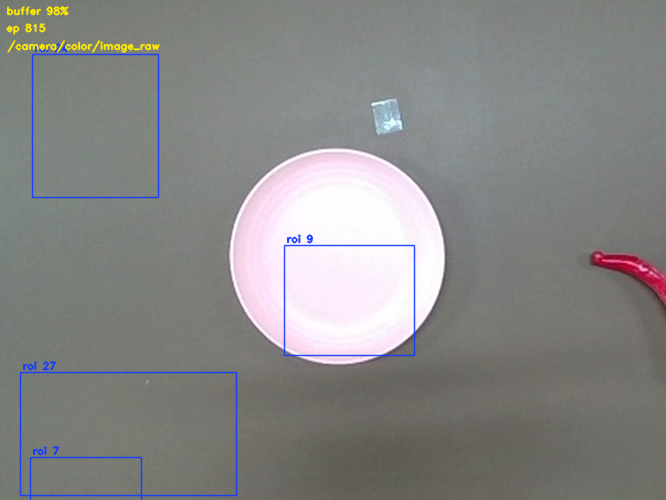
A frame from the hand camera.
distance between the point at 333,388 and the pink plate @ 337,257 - 5.1 inches.
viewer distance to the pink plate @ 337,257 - 23.1 inches.
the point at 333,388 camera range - 23.7 inches.
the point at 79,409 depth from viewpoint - 25.1 inches.
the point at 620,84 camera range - 21.9 inches.
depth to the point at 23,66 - 24.8 inches.
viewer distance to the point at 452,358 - 23.1 inches.
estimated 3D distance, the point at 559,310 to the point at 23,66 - 22.2 inches.
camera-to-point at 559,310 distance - 22.5 inches.
